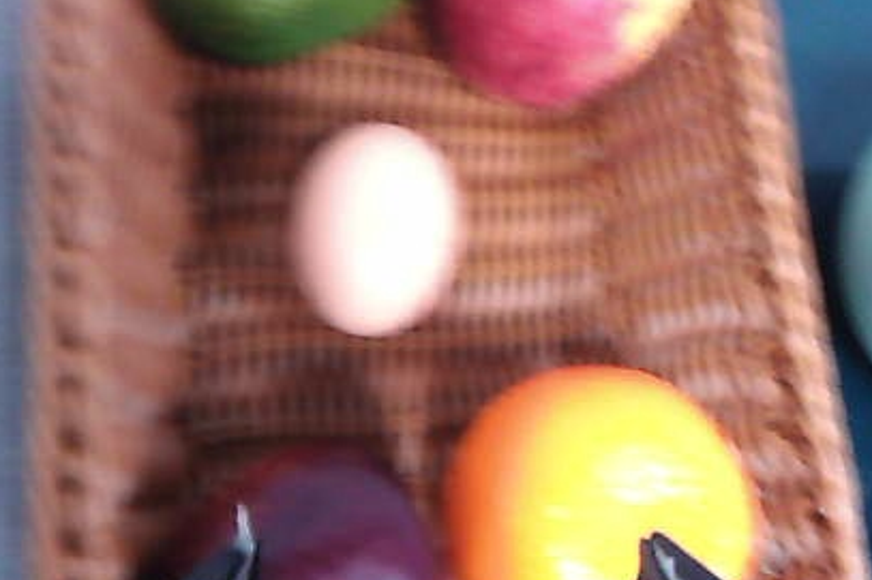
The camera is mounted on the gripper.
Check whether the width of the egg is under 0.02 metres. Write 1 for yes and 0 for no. 0
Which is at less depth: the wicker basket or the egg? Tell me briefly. I'd say the wicker basket.
